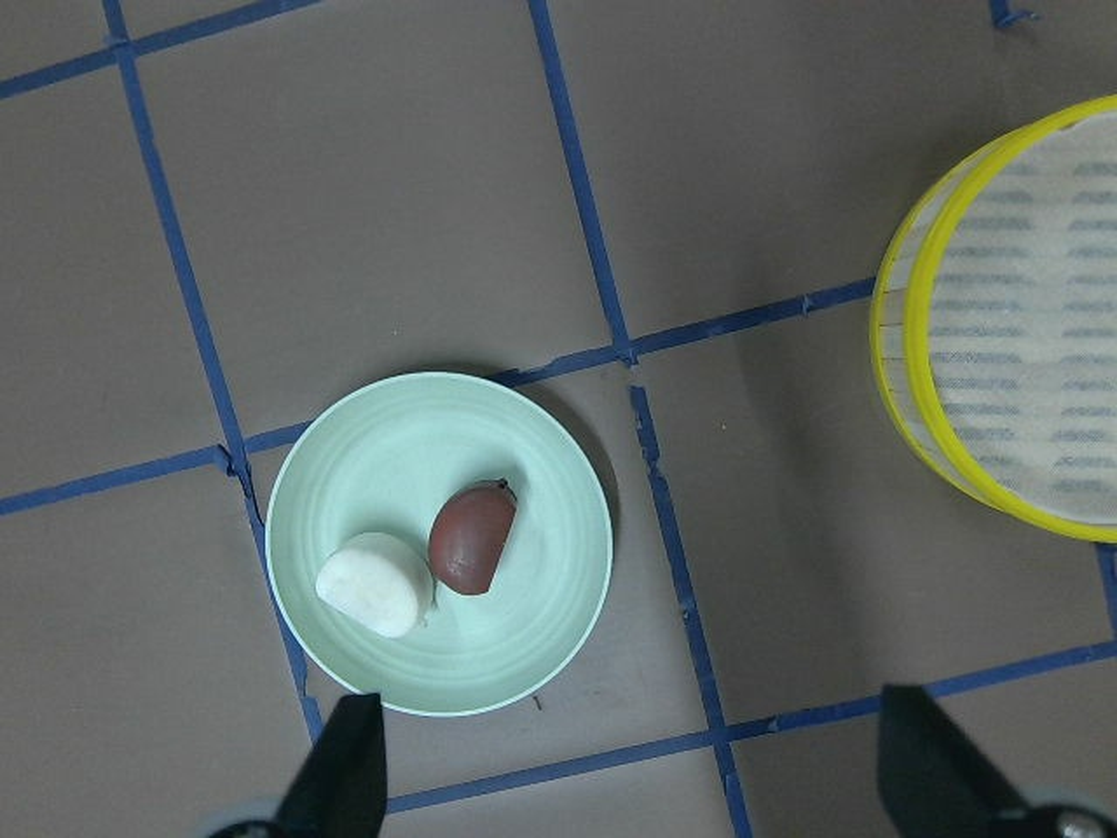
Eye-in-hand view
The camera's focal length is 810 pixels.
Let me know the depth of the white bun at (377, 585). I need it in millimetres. It's about 456 mm away.
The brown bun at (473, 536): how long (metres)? It's 0.064 m long.
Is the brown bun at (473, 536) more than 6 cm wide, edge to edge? no
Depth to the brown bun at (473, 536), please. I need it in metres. Looks like 0.447 m.
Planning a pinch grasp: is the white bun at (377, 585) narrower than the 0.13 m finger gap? yes
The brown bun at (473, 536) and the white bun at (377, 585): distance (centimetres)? Just about 6.2 cm.
